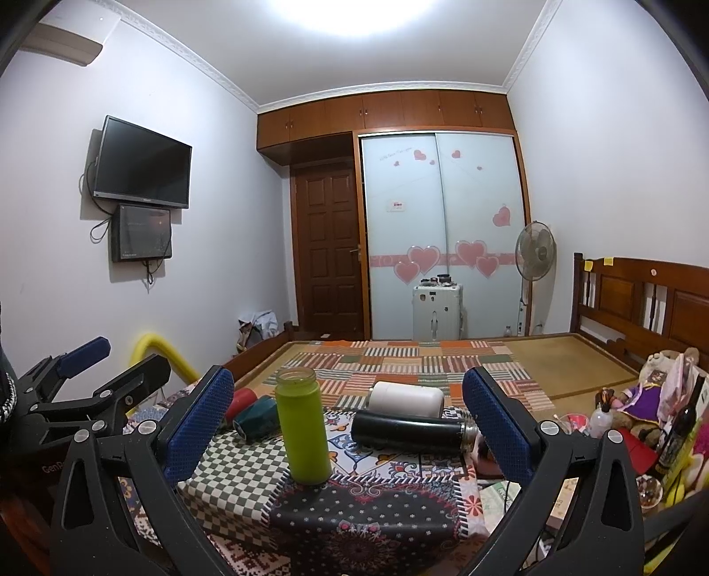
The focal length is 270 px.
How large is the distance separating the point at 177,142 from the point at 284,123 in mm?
1381

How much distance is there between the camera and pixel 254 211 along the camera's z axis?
2495 millimetres

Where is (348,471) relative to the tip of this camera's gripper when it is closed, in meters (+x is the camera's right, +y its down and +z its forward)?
(0.003, 0.240, 0.236)

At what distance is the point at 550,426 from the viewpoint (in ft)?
0.209

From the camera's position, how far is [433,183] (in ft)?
7.169

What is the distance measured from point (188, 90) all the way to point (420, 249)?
2313 millimetres

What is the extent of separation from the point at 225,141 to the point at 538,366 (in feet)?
8.795

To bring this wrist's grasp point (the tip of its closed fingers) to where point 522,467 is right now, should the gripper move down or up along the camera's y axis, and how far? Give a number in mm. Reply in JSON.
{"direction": "down", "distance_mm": 18}

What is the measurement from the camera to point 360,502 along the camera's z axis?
294 millimetres

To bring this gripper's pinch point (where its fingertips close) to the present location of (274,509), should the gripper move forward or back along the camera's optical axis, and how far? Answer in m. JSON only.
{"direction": "forward", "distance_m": 0.147}

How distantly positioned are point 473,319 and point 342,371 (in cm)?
153.5

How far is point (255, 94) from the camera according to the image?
2.037 m

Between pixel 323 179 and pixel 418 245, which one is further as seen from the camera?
pixel 323 179

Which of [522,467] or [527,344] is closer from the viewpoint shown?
[522,467]

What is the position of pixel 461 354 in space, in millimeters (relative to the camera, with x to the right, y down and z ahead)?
(587, 309, 1296)

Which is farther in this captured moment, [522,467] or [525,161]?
[525,161]

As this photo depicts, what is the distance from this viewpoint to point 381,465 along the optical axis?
377mm

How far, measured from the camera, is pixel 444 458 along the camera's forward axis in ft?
1.218

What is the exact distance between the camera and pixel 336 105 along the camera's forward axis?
220.7cm

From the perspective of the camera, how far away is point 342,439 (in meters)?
0.461

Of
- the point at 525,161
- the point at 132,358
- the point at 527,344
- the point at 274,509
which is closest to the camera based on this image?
the point at 274,509

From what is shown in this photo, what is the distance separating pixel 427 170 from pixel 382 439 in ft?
7.588

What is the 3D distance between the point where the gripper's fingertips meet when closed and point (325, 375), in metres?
1.124

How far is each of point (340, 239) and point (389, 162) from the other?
1.081 metres

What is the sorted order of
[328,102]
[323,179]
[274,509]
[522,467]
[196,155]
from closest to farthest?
[522,467], [274,509], [196,155], [328,102], [323,179]

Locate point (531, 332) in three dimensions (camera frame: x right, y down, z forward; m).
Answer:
(1.653, 0.341, 2.023)

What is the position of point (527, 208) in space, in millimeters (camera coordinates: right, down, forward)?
(1632, -774, 1991)
